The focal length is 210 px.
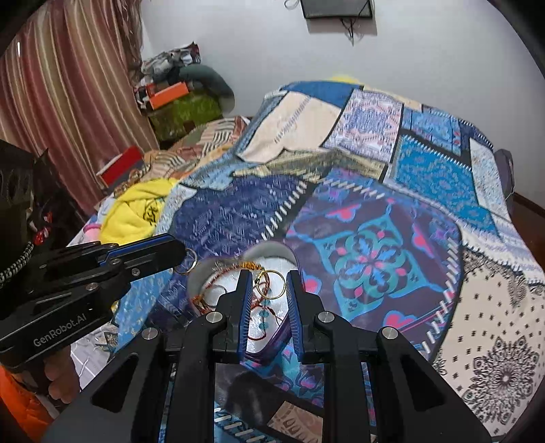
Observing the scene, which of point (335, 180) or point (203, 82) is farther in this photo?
point (203, 82)

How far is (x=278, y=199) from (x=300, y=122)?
1.136ft

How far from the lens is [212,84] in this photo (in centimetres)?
127.4

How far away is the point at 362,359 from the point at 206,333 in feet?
0.192

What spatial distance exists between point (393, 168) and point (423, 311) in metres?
0.274

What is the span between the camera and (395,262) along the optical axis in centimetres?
16.7

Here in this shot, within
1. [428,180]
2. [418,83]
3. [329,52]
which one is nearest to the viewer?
[428,180]

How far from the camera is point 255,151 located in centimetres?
46.0

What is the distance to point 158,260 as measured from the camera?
0.382ft

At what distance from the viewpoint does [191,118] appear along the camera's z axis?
1.337 m

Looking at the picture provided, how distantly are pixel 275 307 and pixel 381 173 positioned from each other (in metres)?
0.264

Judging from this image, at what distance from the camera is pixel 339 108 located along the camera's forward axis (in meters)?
0.507

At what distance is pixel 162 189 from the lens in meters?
0.457

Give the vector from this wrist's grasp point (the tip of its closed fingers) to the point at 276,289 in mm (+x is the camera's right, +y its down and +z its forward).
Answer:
(7, 15, 35)

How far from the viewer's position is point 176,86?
1117mm

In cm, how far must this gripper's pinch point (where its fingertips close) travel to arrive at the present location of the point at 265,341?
4.7

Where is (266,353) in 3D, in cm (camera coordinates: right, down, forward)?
(0.1, 9.3, 13.3)

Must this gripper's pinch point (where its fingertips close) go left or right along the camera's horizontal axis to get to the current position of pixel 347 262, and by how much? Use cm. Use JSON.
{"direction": "right", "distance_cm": 7.6}

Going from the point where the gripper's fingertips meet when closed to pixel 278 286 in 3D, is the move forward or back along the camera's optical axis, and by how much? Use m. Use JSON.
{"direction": "forward", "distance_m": 0.036}

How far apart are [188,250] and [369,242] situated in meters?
0.199

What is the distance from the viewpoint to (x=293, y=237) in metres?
0.219

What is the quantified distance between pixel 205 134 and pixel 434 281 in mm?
1081

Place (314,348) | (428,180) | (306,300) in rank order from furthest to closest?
(428,180) → (306,300) → (314,348)

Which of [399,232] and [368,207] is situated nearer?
[399,232]

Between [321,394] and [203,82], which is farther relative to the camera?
[203,82]

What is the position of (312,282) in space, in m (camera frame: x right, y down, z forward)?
(0.043, 0.052, 0.187)

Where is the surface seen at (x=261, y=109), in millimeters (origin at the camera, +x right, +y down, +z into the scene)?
(-13, -336, 547)
